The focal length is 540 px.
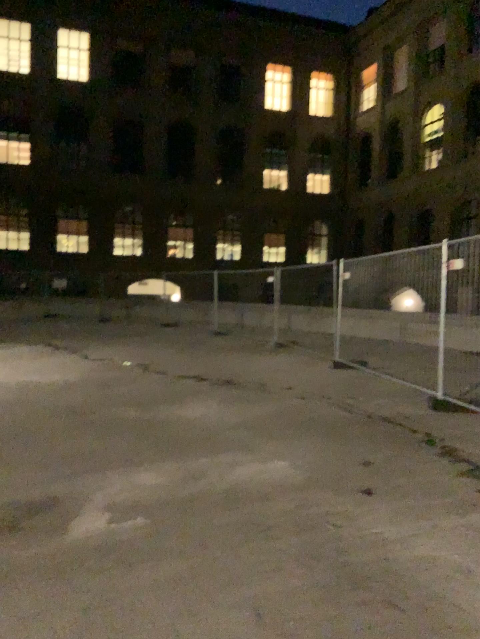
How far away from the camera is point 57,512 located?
310 cm

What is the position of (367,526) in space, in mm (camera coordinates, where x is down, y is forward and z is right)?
(1171, 2926, 702)

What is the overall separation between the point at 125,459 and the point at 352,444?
74.9 inches

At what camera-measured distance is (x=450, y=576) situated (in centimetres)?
241

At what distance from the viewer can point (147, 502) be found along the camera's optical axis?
3.25 m

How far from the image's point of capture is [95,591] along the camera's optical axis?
2.26m

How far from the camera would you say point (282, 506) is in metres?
3.19

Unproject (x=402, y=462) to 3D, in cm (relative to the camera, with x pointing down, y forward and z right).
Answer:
(115, 413, 126)

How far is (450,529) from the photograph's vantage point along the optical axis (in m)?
2.93

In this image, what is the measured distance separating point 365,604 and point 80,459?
8.37ft

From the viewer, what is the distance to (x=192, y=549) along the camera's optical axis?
2635 millimetres

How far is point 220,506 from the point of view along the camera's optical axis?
125 inches

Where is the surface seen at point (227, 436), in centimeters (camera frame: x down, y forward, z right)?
(110, 474, -10)

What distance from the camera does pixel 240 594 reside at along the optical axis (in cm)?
224
